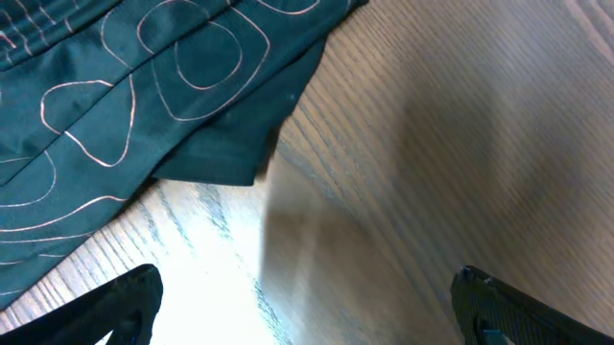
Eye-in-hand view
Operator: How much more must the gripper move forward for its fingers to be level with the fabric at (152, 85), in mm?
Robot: 88 millimetres ahead.
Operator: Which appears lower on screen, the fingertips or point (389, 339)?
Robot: Point (389, 339) is lower in the shot.
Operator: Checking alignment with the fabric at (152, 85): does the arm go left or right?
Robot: Pretty sure it's left.
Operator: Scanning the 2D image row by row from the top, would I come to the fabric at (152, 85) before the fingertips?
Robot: Yes.
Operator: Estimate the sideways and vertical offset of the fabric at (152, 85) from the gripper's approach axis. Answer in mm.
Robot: Go 78 millimetres left and 43 millimetres up.
